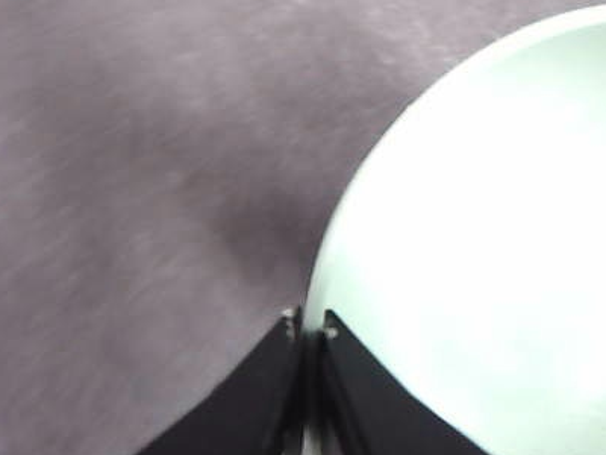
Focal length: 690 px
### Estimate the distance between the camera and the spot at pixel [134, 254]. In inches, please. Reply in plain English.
Somewhere near 13.6 inches.

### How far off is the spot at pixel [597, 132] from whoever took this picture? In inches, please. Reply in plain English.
Approximately 6.3 inches.

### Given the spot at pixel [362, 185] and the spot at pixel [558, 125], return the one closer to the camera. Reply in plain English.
Should be the spot at pixel [362, 185].

